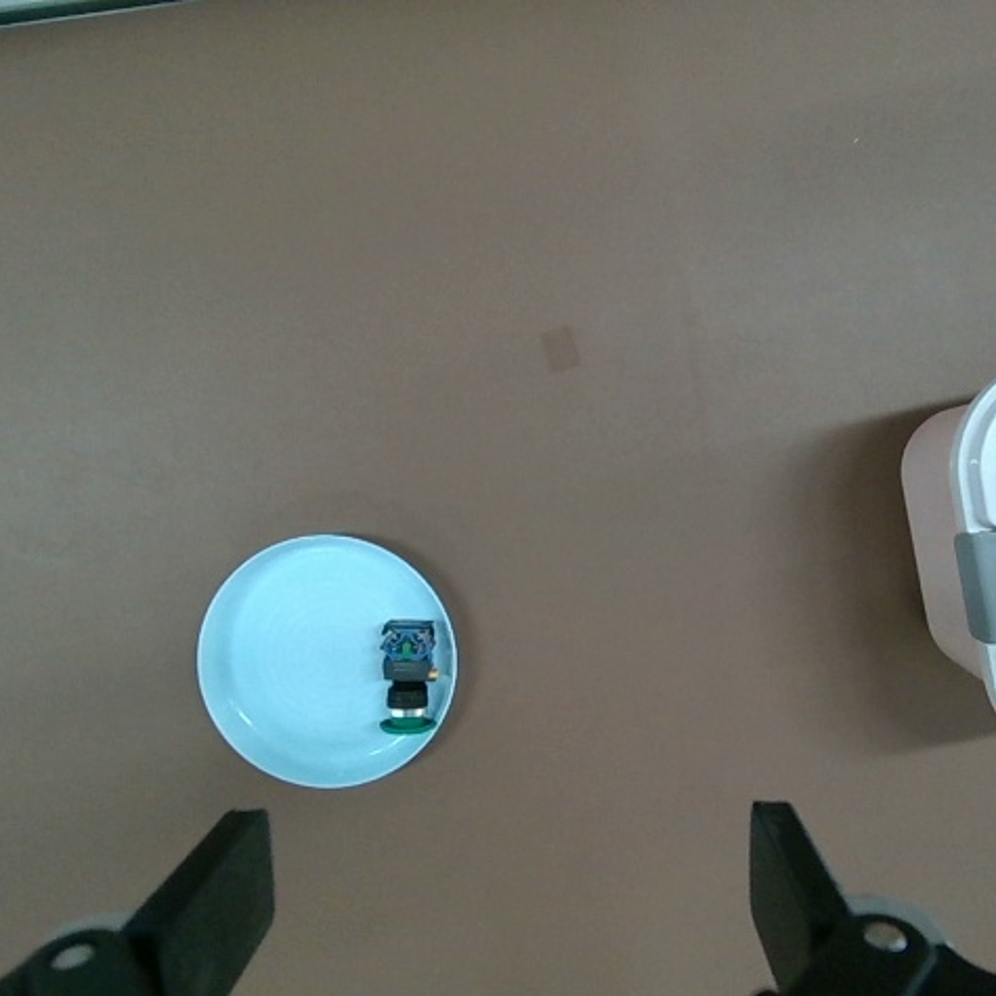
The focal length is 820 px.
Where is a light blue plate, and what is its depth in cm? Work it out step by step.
Pixel: (292, 630)
Endpoints: (198, 661), (456, 661)
Apparent size = 456 - 198 = 258 px
Actual size ≈ 18.5 cm
Distance = focal length · actual size / apparent size = 820 · 18.5 / 258 = 58.8 cm
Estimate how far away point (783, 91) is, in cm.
58.8
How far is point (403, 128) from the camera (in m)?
0.58
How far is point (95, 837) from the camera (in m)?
0.60
